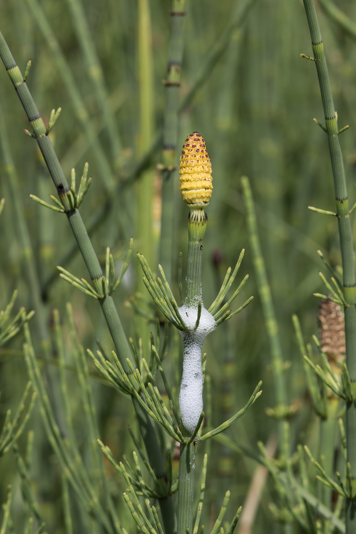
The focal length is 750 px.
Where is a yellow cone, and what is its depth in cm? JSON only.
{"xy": [195, 171], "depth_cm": 18.5}
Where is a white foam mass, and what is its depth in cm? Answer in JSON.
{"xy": [193, 364], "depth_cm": 20.1}
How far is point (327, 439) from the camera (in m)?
0.28
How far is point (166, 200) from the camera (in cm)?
28.3
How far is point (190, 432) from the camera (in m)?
0.20
